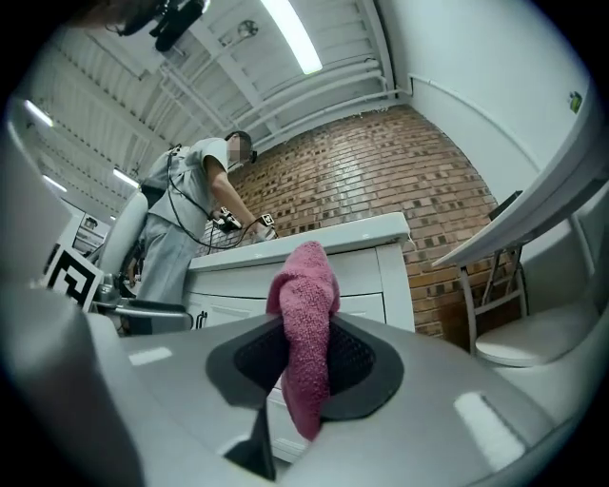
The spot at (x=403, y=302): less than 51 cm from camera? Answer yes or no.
Yes.
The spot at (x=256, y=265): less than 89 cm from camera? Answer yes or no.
Yes.
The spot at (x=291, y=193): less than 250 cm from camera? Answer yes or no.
Yes.
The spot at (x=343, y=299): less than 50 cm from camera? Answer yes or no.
Yes.
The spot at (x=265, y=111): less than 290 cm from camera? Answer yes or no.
Yes.
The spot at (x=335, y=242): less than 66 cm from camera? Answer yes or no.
Yes.
